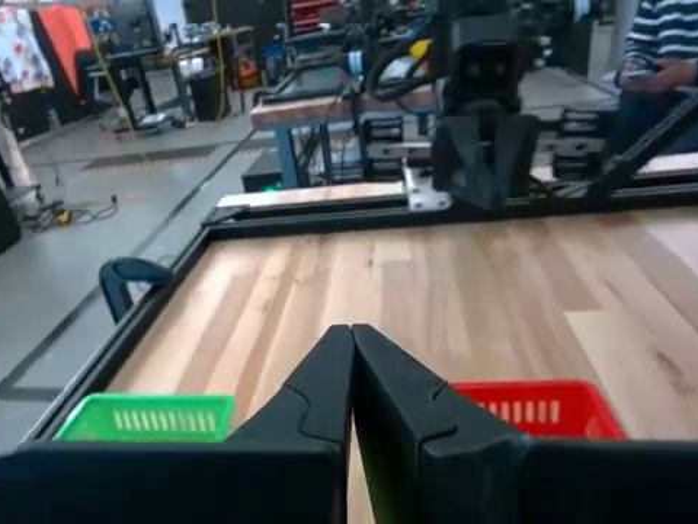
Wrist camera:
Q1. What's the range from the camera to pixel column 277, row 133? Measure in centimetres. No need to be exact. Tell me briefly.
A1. The camera is separated from pixel column 277, row 133 by 167 cm.

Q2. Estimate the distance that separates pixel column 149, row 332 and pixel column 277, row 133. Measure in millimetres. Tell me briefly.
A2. Taking depth into account, pixel column 149, row 332 and pixel column 277, row 133 are 1306 mm apart.

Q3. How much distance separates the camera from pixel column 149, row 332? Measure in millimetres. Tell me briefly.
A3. From where the picture was taken, pixel column 149, row 332 is about 479 mm away.

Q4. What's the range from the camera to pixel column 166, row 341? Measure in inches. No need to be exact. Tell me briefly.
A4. The depth of pixel column 166, row 341 is 18 in.

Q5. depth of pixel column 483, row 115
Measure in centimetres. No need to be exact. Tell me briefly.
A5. From where the picture was taken, pixel column 483, row 115 is about 35 cm away.

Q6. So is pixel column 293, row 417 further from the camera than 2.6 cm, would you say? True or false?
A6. true

